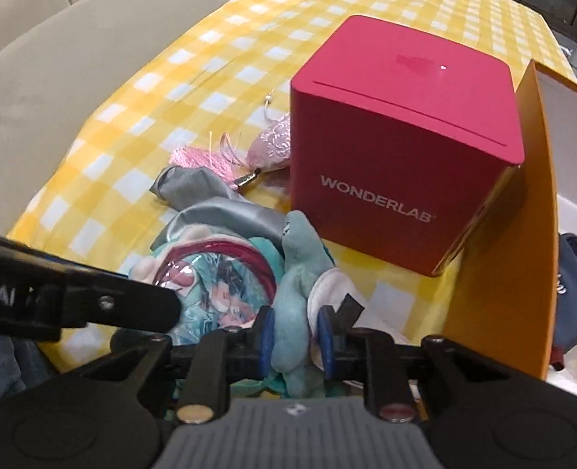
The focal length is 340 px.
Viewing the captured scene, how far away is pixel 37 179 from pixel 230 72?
244mm

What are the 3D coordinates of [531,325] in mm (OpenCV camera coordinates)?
(82, 31, 93)

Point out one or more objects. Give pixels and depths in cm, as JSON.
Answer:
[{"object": "round teal plush", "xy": [215, 277], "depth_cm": 16.6}, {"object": "crumpled grey satin bag", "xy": [210, 203], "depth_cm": 20.5}, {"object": "orange box", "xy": [505, 245], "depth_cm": 14.5}, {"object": "small teal plush toy", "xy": [297, 291], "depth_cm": 15.8}, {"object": "yellow-and-white checked cloth", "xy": [128, 116], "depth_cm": 31.4}, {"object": "beige sofa", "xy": [49, 37], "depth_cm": 49.9}]

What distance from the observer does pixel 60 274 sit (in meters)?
0.076

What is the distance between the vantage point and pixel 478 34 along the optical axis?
1.464 ft

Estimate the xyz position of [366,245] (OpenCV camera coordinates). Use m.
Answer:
(0.050, 0.007, 0.218)

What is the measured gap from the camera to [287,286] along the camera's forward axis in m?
0.159

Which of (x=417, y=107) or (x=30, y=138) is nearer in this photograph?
(x=417, y=107)

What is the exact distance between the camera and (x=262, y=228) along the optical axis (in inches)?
7.65

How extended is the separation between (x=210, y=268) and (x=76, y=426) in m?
0.118

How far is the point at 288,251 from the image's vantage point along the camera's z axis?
16.8cm

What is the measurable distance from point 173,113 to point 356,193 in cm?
22.1

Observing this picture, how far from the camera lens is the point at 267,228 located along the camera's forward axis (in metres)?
0.194

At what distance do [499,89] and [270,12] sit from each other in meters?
0.423

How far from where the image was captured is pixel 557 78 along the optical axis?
18.2 cm

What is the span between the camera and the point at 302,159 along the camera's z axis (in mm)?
182

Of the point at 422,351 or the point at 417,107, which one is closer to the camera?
the point at 422,351

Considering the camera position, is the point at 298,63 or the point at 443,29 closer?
the point at 298,63
